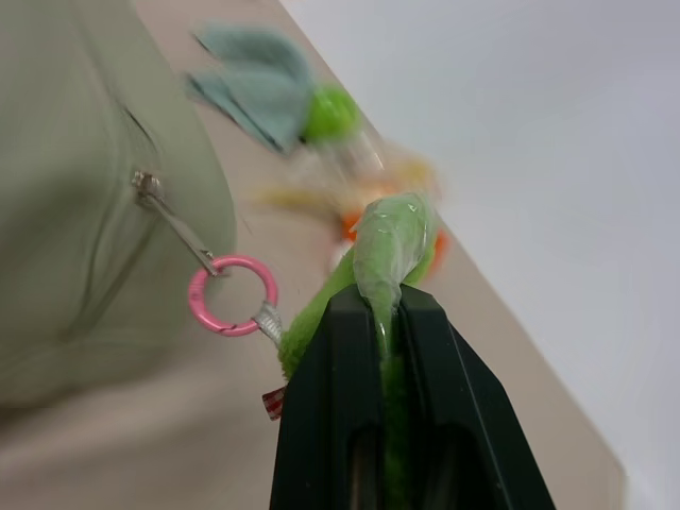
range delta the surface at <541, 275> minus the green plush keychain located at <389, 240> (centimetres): 46
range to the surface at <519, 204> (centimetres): 56
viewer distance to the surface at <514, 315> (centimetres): 59
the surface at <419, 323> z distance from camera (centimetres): 7
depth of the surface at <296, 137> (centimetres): 48
